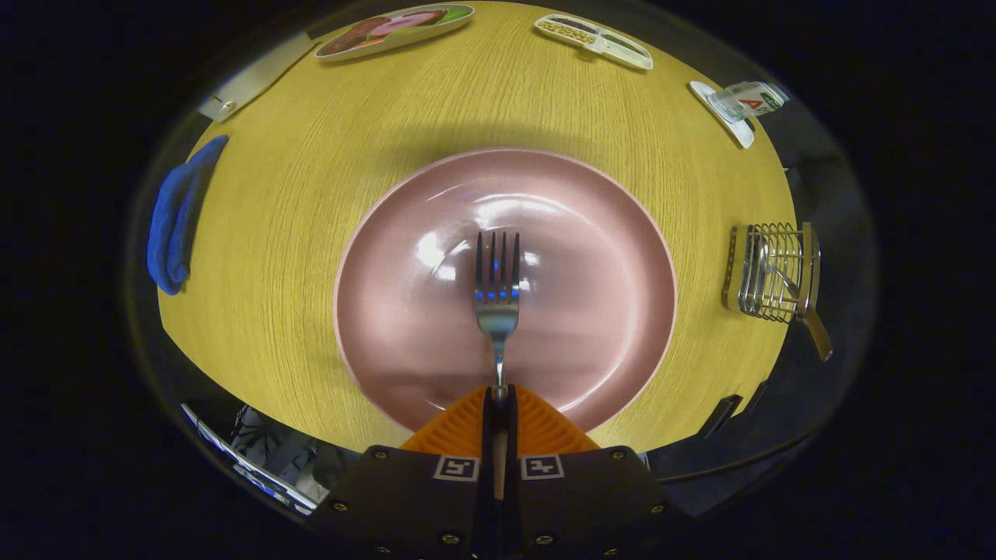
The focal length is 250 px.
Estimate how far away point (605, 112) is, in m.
0.157
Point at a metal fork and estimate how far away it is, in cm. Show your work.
Location: (496, 294)
Opposite edges: (476, 316), (517, 317)
Apparent size = sqrt((517 - 476)^2 + (317 - 316)^2) = 41 px
True size ≈ 2.2 cm
Depth = focal length * true size / apparent size = 250 * 2.2 / 41 = 13.4 cm
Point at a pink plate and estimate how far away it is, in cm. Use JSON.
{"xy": [589, 339], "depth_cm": 16.5}
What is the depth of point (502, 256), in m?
0.139
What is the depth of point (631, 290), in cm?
16.1
